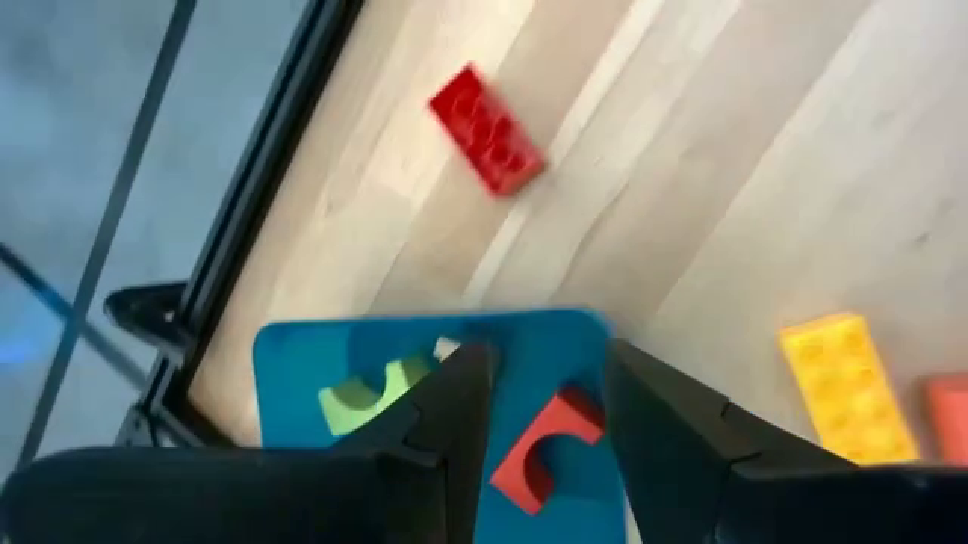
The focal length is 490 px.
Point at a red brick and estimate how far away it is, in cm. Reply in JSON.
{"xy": [484, 129], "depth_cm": 25.7}
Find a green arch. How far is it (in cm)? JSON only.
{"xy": [363, 401], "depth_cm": 28.6}
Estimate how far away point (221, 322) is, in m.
0.350
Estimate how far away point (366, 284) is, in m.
0.309
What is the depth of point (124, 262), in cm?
161.4
